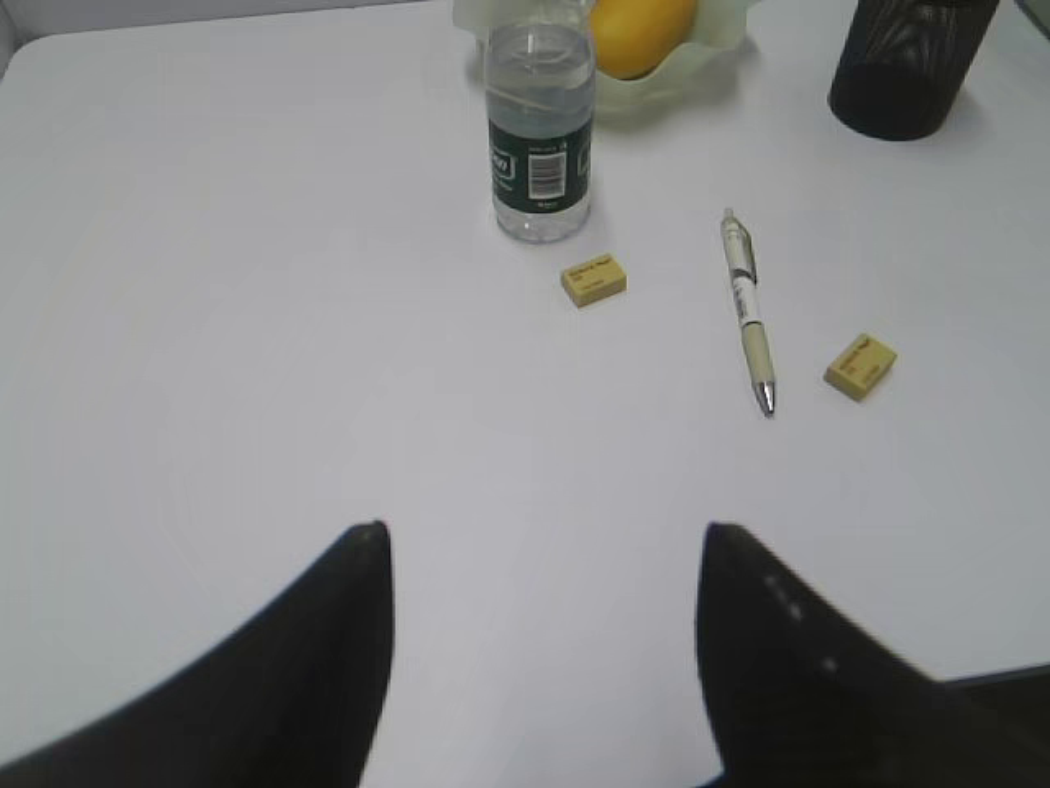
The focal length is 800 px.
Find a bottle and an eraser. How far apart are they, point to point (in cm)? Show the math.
Bottle: at (542, 50), depth ~ 39.8 cm
Eraser: at (862, 365), depth ~ 41.0 cm
Gap across the image ~ 22.4 cm
Depth gap = 41.0 - 39.8 = 1.2 cm
Distance = sqrt(gap across the image**2 + depth gap**2) = sqrt(22.4**2 + 1.2**2) = 22.4 cm
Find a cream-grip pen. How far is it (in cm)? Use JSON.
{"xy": [734, 233], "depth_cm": 47.4}
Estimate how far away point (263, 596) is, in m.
0.354
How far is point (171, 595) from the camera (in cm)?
35.5
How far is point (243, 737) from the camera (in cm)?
6.7
